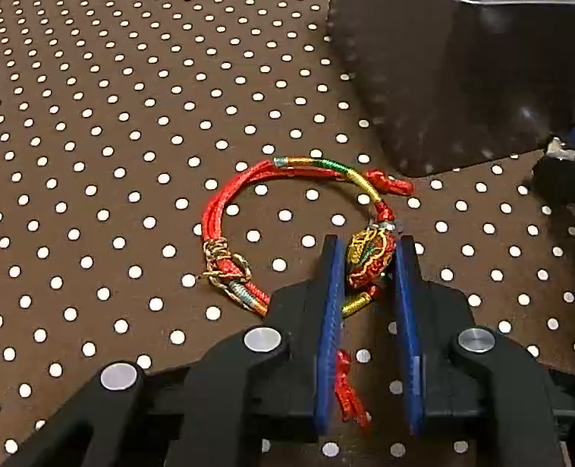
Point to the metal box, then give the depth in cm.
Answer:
(511,40), 10.8 cm

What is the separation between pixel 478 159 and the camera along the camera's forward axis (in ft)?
0.504

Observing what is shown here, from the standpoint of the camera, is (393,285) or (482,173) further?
(482,173)

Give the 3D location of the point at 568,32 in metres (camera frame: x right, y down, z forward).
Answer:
(0.082, -0.057, 0.109)

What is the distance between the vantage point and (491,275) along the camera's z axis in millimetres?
132

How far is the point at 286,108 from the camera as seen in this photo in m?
0.168

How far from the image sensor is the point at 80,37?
191mm

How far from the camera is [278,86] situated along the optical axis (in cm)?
17.5

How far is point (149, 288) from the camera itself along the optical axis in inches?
5.10

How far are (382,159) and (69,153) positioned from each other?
0.369 ft

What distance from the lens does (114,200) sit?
14.5 centimetres

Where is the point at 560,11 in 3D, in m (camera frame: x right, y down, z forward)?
(0.075, -0.060, 0.102)

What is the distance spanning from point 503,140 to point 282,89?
0.085 metres

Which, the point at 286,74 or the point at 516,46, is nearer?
the point at 516,46

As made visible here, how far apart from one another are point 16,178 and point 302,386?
0.131 metres

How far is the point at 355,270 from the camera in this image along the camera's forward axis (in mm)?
128

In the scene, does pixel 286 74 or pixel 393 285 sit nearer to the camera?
pixel 393 285

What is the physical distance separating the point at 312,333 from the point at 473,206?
87 mm

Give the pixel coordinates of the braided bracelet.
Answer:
(291, 230)
